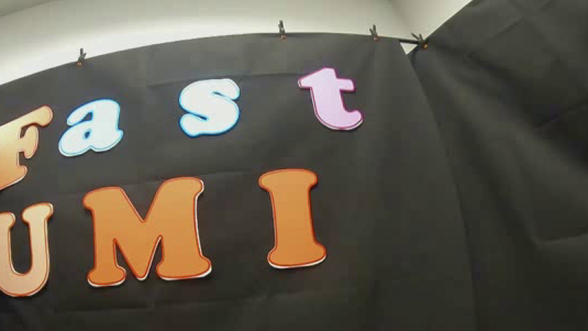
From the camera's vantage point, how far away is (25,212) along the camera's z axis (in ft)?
3.13

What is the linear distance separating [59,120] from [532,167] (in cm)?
156.7

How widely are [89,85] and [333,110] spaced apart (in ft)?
2.96

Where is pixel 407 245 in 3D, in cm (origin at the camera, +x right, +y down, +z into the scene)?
(33.2, 25.2, 98.7)

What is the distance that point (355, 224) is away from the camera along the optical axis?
40.06 inches

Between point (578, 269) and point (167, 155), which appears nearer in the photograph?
point (578, 269)

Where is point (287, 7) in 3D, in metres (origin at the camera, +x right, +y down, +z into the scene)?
(-0.020, -0.890, 1.573)

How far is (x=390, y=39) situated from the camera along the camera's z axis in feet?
4.67

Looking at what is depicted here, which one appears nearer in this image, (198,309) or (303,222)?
(198,309)

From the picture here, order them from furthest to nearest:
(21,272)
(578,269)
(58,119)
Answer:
(58,119), (21,272), (578,269)

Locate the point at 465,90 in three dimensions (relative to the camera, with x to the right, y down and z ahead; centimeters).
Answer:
(60.8, -35.4, 119.6)

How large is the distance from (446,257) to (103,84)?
4.440ft

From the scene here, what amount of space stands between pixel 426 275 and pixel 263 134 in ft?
2.25

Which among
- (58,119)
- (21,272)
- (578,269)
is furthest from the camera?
(58,119)

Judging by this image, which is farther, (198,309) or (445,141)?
(445,141)

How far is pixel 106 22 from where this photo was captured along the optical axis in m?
1.48

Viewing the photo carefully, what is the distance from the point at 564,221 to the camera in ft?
2.60

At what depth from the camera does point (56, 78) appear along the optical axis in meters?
1.22

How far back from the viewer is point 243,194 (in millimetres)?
1028

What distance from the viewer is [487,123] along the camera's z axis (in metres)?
1.08

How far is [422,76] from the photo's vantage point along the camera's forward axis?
1351mm

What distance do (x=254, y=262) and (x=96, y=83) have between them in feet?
3.22

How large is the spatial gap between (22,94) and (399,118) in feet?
4.83
